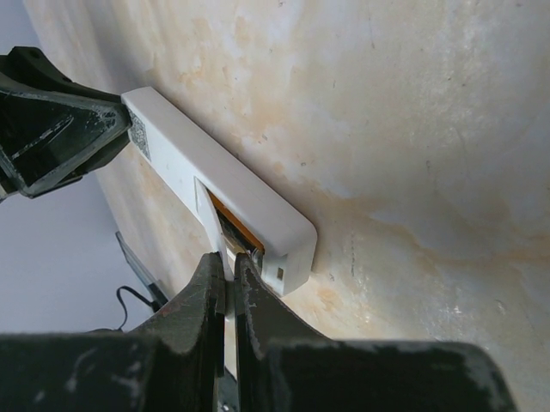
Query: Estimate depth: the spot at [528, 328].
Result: 9.0cm
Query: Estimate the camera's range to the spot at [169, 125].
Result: 18.3cm
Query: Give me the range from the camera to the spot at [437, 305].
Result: 11.0cm
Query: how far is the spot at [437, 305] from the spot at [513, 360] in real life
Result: 2.1cm
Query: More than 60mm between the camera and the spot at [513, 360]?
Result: yep
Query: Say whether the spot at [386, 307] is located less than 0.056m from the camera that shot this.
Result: nope
